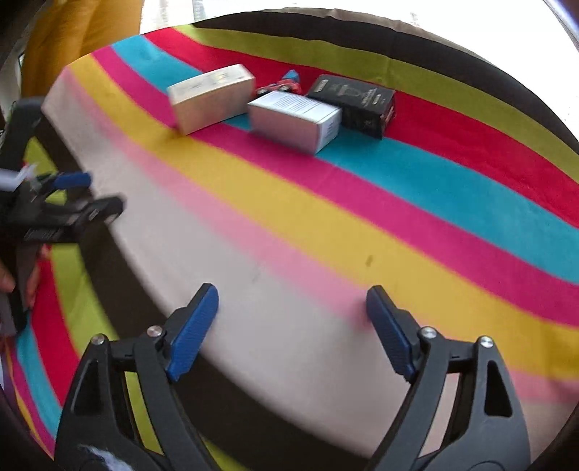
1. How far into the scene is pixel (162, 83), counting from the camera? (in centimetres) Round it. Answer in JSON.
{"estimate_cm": 25}
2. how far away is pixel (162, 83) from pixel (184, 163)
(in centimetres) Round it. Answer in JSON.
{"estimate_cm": 21}
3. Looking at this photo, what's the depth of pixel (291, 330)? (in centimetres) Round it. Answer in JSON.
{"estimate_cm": 11}
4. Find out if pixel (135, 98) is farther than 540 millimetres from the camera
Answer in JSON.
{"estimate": false}
